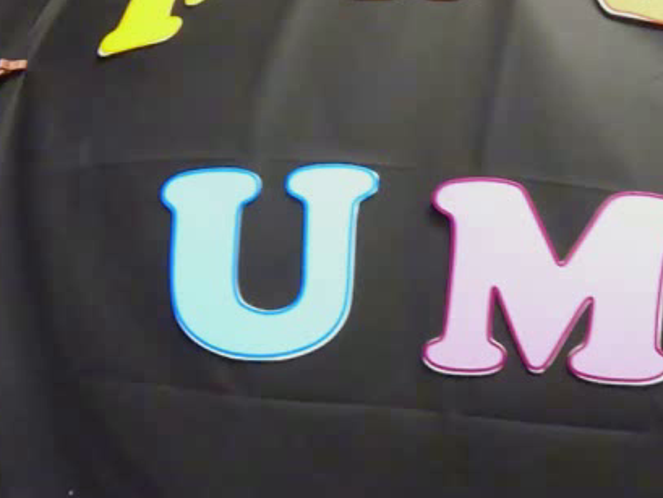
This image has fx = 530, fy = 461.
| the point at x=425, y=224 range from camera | 29.0 inches. |
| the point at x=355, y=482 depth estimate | 29.7 inches. |
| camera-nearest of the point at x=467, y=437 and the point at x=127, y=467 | The point at x=467, y=437. |
